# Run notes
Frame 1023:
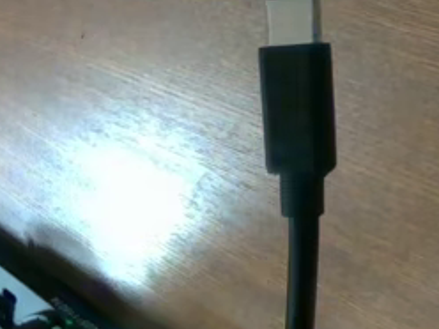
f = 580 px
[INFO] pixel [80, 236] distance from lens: 399 millimeters.
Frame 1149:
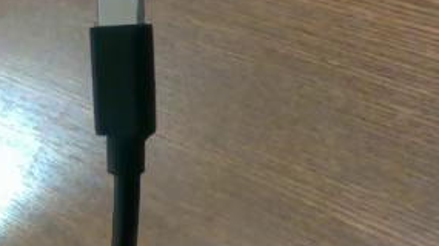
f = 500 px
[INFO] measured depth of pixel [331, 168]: 253 millimeters.
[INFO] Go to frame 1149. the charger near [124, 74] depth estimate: 83 millimeters.
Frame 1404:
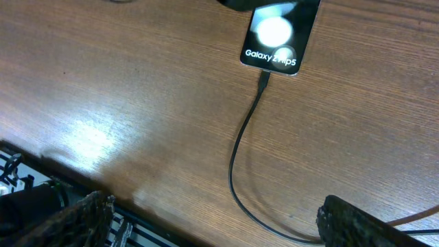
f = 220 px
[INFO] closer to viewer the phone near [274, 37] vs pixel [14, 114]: The phone near [274, 37].
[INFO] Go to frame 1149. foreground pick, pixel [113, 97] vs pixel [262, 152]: Pixel [113, 97].
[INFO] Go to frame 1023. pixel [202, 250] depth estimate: 334 millimeters.
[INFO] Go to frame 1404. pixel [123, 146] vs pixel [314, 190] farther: Pixel [123, 146].
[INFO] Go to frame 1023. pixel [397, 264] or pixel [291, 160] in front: Pixel [291, 160].
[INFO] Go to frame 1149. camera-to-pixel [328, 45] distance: 251 millimeters.
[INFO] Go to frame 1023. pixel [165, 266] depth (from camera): 353 millimeters.
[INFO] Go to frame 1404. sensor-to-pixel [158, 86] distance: 313 millimeters.
